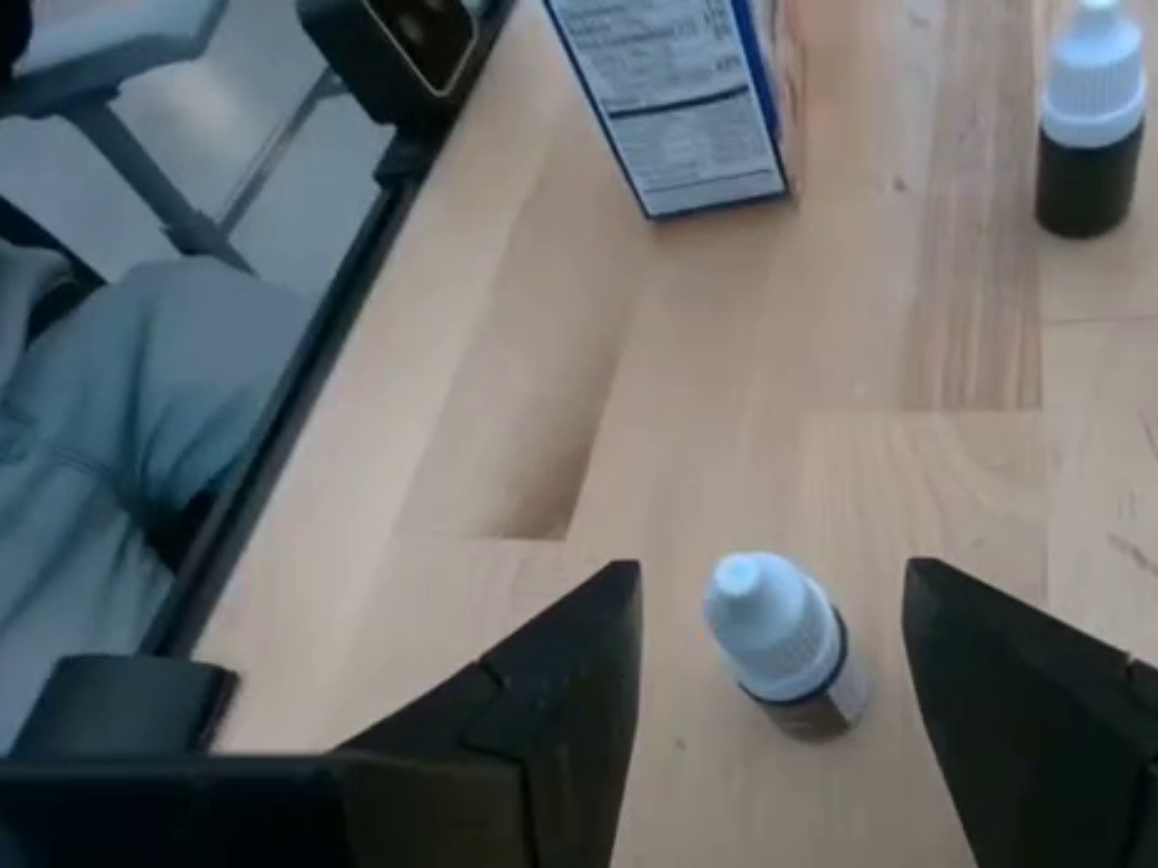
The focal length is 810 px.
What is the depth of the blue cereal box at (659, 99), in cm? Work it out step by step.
Physical span ≈ 4.0 cm
Opposite edges: (594, 111), (768, 80)
Span in pixels = √((768 - 594)² + (111 - 80)²) = 177 px
Depth = focal length · physical span / span in pixels = 810 · 4.0 / 177 = 18.3 cm
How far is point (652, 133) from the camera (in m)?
0.188
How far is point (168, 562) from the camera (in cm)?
63.2
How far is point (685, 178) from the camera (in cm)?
19.9
